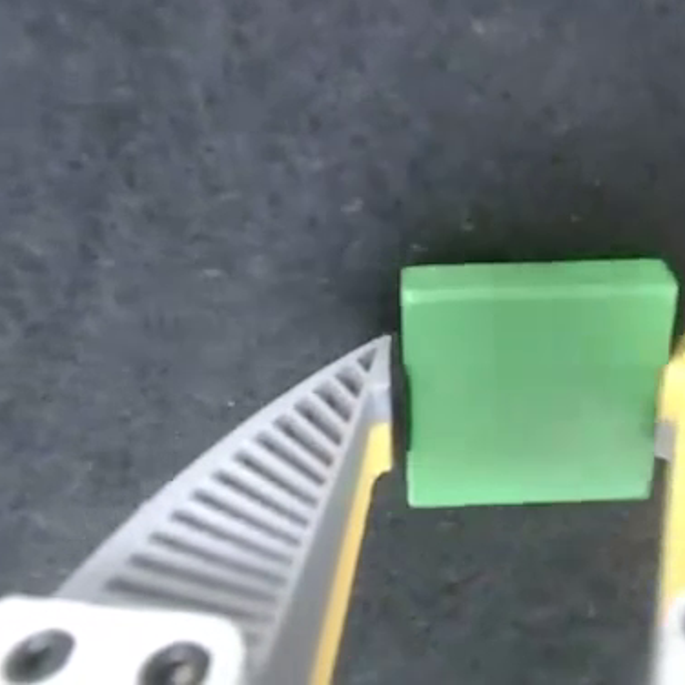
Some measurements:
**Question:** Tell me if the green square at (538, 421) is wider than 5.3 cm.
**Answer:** no

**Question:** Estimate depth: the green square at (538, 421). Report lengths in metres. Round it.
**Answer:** The depth is 0.11 m.

